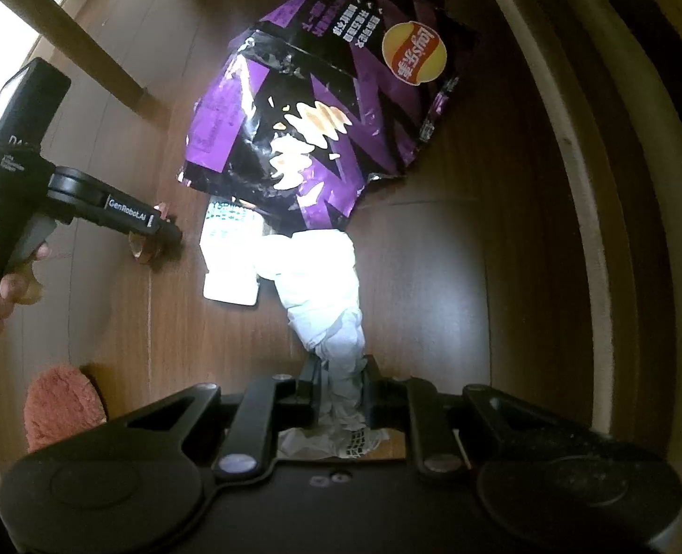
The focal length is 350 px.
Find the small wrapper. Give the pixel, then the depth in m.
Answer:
(146, 248), 0.273 m

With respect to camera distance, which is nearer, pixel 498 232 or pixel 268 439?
pixel 268 439

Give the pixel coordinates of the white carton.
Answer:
(230, 258)

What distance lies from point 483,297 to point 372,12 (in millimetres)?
240

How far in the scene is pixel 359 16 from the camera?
0.215 meters

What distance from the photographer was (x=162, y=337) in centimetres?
29.3

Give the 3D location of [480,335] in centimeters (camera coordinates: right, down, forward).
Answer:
(10.2, 4.2, 23.6)

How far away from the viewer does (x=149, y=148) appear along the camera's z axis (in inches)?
13.20

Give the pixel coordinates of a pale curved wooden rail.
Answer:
[599, 225]

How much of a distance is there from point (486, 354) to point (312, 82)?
234 millimetres

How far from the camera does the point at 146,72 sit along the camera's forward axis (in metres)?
0.369

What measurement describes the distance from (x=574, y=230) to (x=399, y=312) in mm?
158

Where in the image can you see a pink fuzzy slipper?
(61,413)

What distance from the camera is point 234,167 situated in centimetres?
22.8

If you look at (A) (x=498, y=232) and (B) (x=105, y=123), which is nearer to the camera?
(A) (x=498, y=232)

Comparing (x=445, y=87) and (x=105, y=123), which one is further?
(x=105, y=123)

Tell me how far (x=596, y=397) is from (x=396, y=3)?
0.355 m

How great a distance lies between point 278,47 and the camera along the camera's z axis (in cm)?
20.9

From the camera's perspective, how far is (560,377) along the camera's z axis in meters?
0.216

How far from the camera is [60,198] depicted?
0.164 metres

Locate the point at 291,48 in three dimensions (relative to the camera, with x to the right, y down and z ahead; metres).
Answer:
(-0.036, -0.167, 0.211)

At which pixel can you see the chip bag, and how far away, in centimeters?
[322,117], 23.0 centimeters
